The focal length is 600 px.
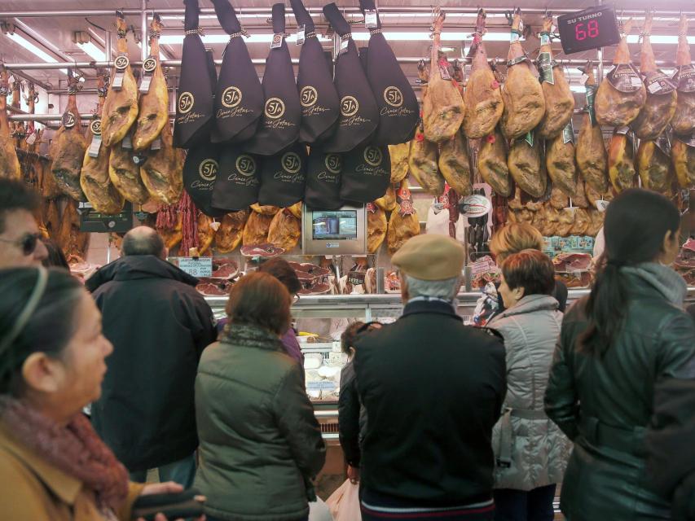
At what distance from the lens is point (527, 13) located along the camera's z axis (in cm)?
441

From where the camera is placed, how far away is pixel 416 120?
395 cm

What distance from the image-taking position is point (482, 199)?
450cm

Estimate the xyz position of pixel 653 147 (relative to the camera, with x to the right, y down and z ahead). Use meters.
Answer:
(2.26, -0.83, 4.42)

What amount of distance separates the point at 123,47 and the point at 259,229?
91.5 inches

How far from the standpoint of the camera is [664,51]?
7544 mm

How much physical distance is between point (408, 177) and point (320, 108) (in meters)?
3.36

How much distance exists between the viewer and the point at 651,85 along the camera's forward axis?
4.22 m

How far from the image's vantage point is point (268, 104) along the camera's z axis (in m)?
3.82

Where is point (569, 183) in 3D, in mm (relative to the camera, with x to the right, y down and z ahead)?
(1650, -571, 4444)

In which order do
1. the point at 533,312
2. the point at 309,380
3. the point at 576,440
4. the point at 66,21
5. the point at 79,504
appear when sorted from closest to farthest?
1. the point at 79,504
2. the point at 576,440
3. the point at 533,312
4. the point at 309,380
5. the point at 66,21

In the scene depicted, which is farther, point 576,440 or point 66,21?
point 66,21

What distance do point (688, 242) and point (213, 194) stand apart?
380 cm

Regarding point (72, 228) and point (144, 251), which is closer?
point (144, 251)

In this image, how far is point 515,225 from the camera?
11.0 feet

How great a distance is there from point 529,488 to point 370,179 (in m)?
2.13

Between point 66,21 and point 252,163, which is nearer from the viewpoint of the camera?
point 252,163

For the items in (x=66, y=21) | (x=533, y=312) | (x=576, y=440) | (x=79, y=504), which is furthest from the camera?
(x=66, y=21)

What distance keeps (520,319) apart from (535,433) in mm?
540

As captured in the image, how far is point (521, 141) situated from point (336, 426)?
7.79ft

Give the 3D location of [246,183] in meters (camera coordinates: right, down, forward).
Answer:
(-0.67, -0.51, 3.96)

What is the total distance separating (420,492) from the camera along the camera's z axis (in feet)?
7.06

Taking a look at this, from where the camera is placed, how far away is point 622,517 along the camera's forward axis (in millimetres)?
1855
